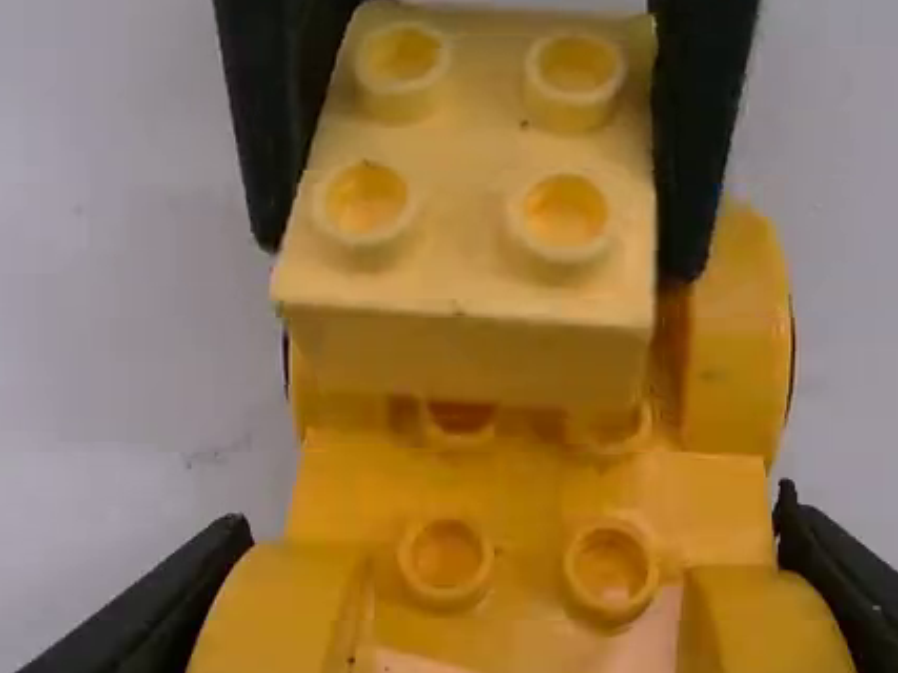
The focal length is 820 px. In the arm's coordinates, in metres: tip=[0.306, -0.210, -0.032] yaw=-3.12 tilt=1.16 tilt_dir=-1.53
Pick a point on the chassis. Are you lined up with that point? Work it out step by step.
Chassis: pixel (528, 501)
Where the gripper would land if it went straight down: (516, 556)
Gap right in the image ≈ 0.001 m
Gap up in the image ≈ 0.001 m
Image right, in the arm's axes = (cos(yaw), sin(yaw)) = (cos(-3.12), sin(-3.12)) = (-1.000, -0.022)
Image up, in the arm's axes = (-sin(yaw), cos(yaw)) = (0.022, -1.000)
Move = gap right * image right + gap up * image up = 0.001 * (-1.000, -0.022) + 0.001 * (0.022, -1.000) = (-0.001, -0.001) m
Target = tip + move = (0.306, -0.210) + (-0.001, -0.001) = (0.305, -0.211) m
Length of the move = sqrt((-0.001)^2 + (-0.001)^2) = 0.001 m
Lined up (within 0.02 m)? 0.001 < 0.02, so yes
